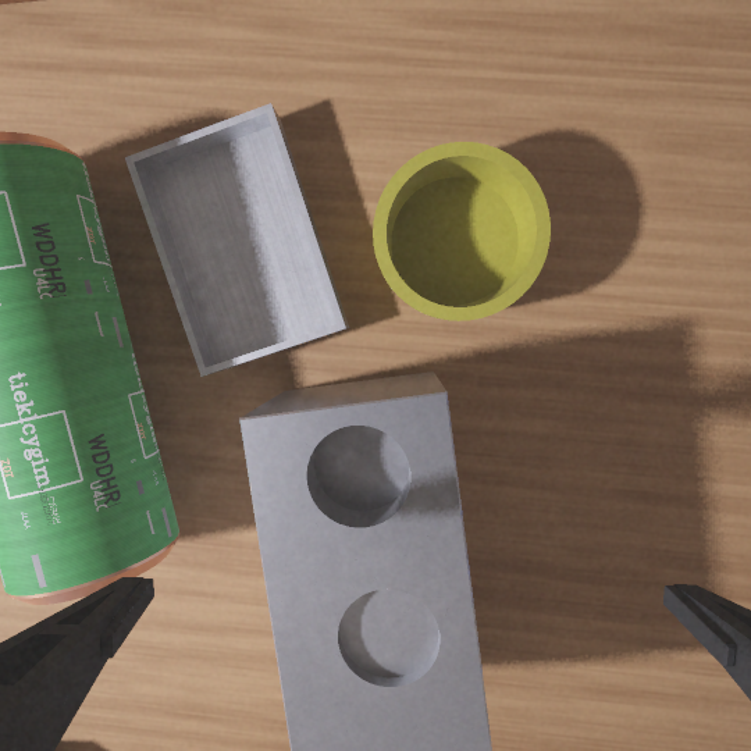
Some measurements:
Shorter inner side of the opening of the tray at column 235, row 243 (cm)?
4.6 cm.
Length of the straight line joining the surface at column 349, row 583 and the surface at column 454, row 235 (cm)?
11.5 cm.
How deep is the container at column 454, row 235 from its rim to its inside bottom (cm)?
2.1 cm.
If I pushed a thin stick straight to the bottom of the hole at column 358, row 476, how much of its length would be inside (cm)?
1.4 cm.
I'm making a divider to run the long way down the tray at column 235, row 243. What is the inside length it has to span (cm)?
7.1 cm.
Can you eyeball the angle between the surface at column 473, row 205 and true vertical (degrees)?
90 degrees.
